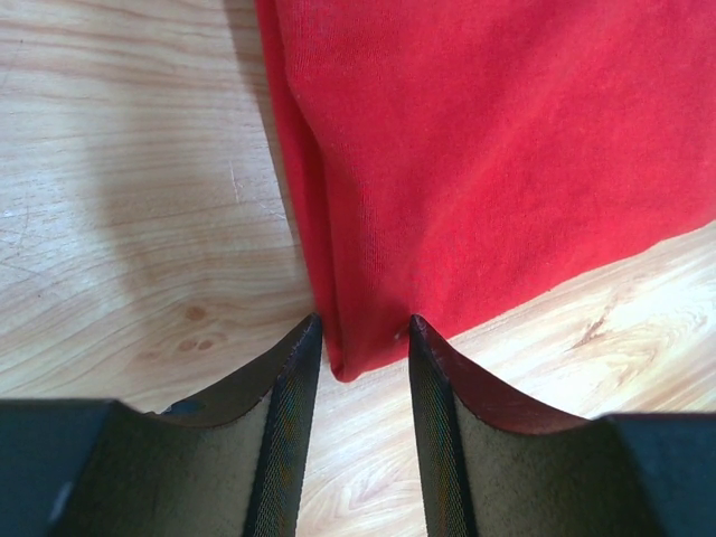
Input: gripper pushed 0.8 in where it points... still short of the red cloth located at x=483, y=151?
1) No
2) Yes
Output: 2)
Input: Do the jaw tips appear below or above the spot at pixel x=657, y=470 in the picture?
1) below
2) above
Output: 2)
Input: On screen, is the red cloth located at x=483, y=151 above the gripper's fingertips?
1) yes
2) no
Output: 1)
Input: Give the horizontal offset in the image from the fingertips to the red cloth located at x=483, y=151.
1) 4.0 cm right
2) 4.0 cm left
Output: 1)
